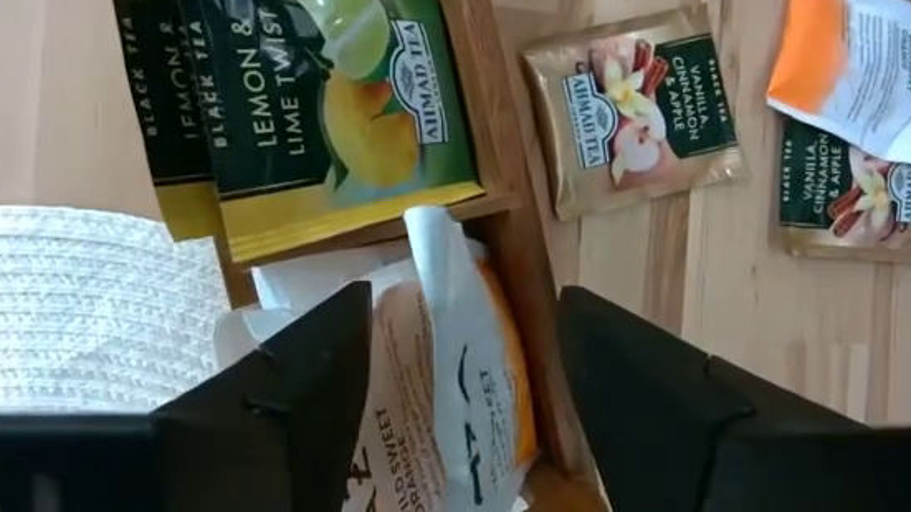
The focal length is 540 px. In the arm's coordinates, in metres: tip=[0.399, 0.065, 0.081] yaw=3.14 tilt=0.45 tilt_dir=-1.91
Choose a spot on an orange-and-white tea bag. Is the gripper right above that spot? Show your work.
Orange-and-white tea bag: pixel (450, 364)
Where the gripper would land: (468, 308)
Error right in the picture ≈ -0.004 m
Error up in the picture ≈ -0.011 m
Picture right, in the arm's axes = (cos(yaw), sin(yaw)) = (cos(3.14), sin(3.14)) = (-1.000, 0.002)
Picture up, in the arm's axes = (-sin(yaw), cos(yaw)) = (-0.002, -1.000)
Move = error right × picture right + error up × picture up = -0.004 × (-1.000, 0.002) + (-0.011) × (-0.002, -1.000) = (0.004, 0.011) m
Target = tip + move = (0.399, 0.065) + (0.004, 0.011) = (0.403, 0.076) m
Distance to move = √(0.004² + 0.011²) = 0.012 m
Lined up (within 0.02 m)? 0.012 < 0.02, so yes
